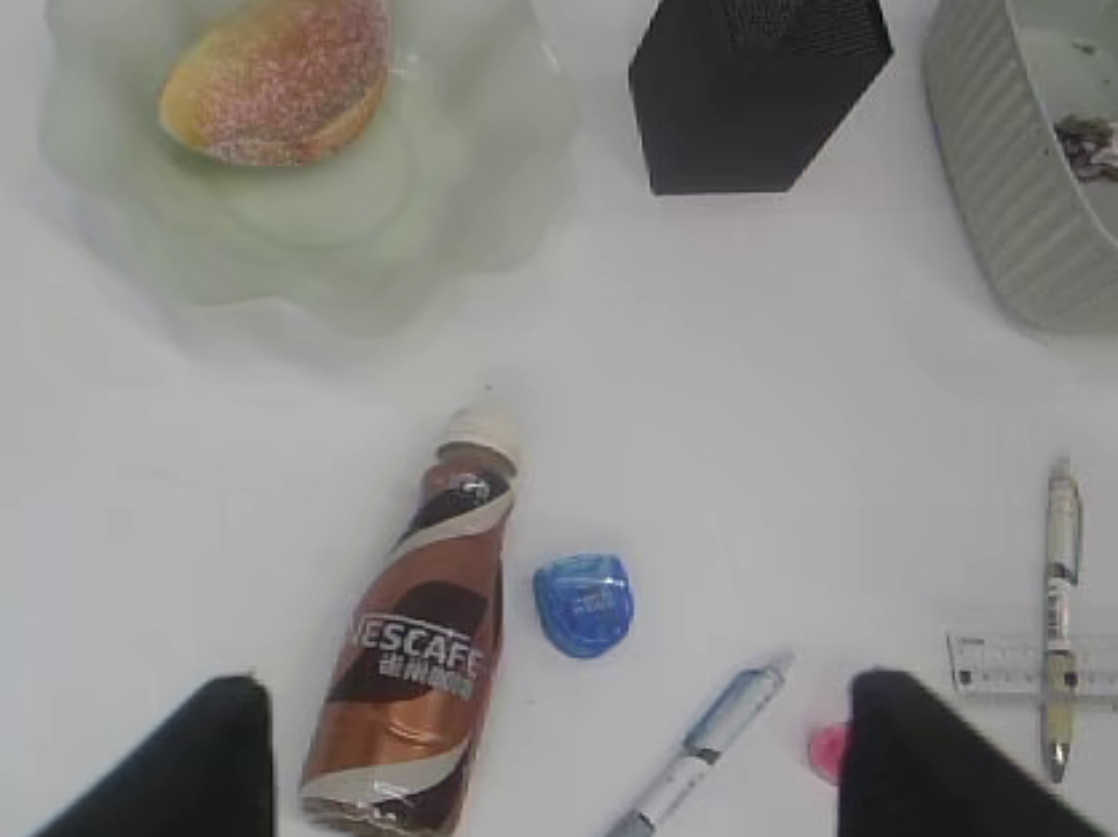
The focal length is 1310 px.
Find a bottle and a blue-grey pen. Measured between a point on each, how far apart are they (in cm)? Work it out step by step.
Bottle: at (413, 677), depth ≈ 45.6 cm
Blue-grey pen: at (752, 685), depth ≈ 53.5 cm
Gap across the image ≈ 13.2 cm
Depth gap = 53.5 - 45.6 = 7.9 cm
Straight-line distance = sqrt(gap across the image^2 + depth gap^2) = sqrt(13.2^2 + 7.9^2) = 15.4 cm
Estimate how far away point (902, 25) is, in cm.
69.3
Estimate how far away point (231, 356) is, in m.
0.545
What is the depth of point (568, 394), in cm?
57.3
